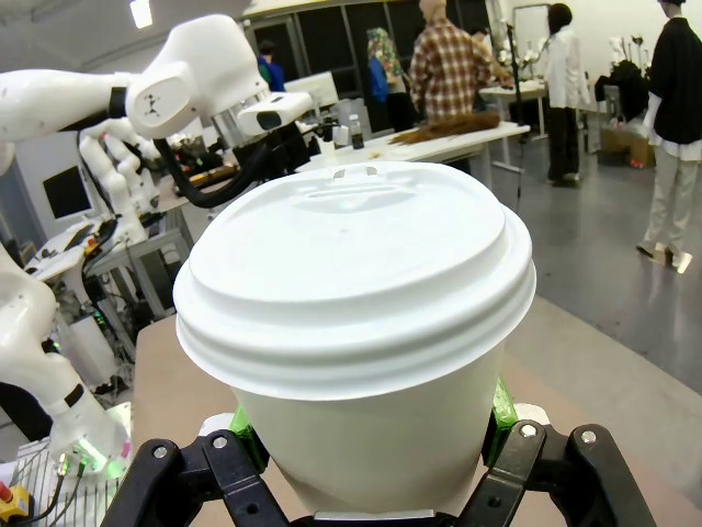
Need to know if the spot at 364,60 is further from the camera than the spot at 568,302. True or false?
true
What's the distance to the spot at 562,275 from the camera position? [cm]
226
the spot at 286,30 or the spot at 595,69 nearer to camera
spot at 595,69
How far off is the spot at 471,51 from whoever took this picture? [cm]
221
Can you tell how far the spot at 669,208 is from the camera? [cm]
196
